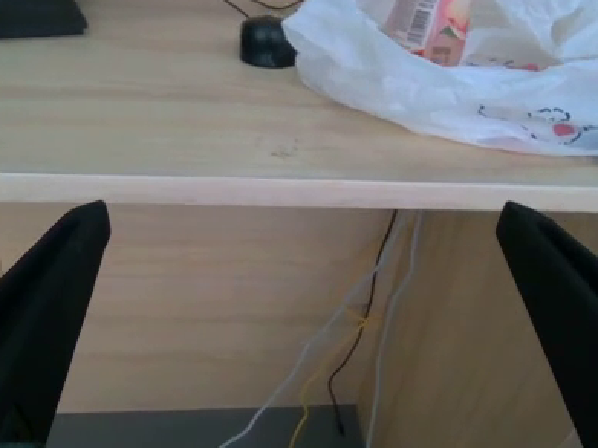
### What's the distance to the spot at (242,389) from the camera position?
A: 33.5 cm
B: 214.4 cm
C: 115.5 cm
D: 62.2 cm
C: 115.5 cm

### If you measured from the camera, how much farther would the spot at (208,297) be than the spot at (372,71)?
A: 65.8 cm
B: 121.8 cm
A: 65.8 cm

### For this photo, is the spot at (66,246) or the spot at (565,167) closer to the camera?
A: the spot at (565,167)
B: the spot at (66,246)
B: the spot at (66,246)

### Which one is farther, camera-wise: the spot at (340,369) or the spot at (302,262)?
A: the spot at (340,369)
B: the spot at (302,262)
A: the spot at (340,369)

